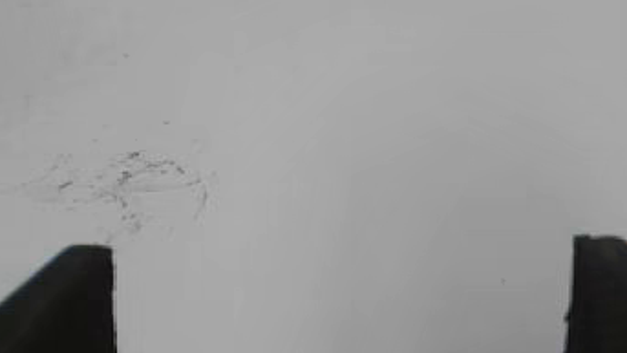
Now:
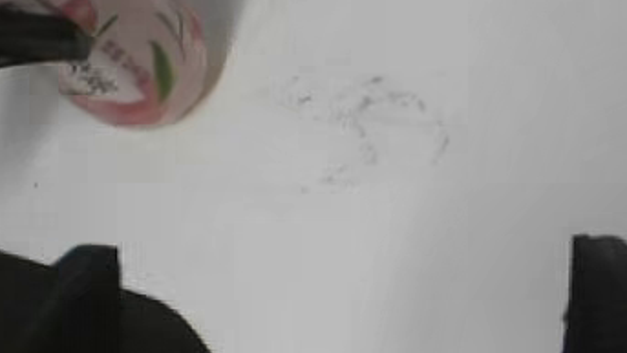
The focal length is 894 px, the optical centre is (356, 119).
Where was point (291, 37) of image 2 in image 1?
[45, 134]
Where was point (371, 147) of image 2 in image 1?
[135, 214]
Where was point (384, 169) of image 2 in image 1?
[150, 231]
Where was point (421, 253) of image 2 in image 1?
[196, 298]
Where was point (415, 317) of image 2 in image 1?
out of view
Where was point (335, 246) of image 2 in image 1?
hidden
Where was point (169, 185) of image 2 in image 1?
out of view
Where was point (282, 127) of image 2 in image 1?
[42, 213]
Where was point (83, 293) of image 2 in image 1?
on the gripper
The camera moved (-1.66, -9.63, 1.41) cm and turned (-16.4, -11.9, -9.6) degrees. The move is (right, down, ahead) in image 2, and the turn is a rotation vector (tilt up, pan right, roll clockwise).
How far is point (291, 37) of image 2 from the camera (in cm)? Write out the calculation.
Same point in image 1: (45, 134)
Lens distortion: small
Without the rotation = (45, 134) rotated by (16.4, 11.9, 9.6) degrees = (257, -159)
Disparity in y = -159 - 37 = -196 px
Pixels from centre = -159 - 119 = -278 px
Depth = (focal length * move down - pixels from centre * move ahead) / disparity = (894 * (-9.63) - (-278) * 1.41) / (-196) = (-8609.22 - (-391.98)) / (-196) = -8217.24 / (-196) = 41.9 cm
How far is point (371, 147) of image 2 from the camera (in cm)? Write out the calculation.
Same point in image 1: (135, 214)
Lens distortion: small
Without the rotation = (135, 214) rotated by (16.4, 11.9, 9.6) degrees = (333, -65)
Disparity in y = -65 - 147 = -212 px
Pixels from centre = -65 - 119 = -184 px
Depth = (focal length * move down - pixels from centre * move ahead) / disparity = (894 * (-9.63) - (-184) * 1.41) / (-212) = (-8609.22 - (-259.44)) / (-212) = -8349.78 / (-212) = 39.4 cm
